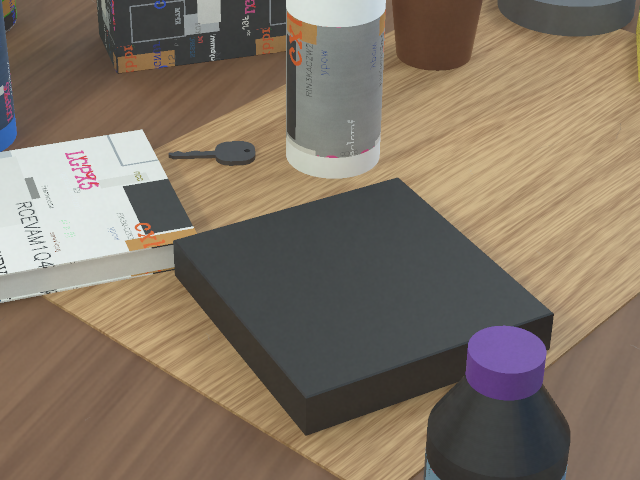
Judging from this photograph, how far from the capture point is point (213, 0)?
102.9cm

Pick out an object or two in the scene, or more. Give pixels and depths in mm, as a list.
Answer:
- bottle [498, 415]: 562 mm

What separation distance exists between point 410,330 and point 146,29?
37.7cm

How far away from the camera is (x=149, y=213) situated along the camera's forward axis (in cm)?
84.8

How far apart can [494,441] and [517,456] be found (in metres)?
0.011

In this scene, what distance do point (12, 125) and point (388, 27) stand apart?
30.6cm

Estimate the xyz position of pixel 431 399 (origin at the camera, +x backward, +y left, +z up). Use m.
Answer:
(-0.740, -0.056, -0.080)

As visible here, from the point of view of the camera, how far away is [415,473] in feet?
2.279

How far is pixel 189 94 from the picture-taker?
1013mm

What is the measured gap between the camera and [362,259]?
0.799m

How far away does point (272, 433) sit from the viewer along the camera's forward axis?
71.7 centimetres

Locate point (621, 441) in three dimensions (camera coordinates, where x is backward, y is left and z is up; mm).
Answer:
(-718, -147, -98)

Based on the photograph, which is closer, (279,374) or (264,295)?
(279,374)

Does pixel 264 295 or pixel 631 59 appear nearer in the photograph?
pixel 264 295

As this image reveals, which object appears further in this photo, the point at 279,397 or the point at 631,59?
the point at 631,59

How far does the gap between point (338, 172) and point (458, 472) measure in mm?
373

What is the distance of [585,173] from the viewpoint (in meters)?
0.927

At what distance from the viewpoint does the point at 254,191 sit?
2.967ft
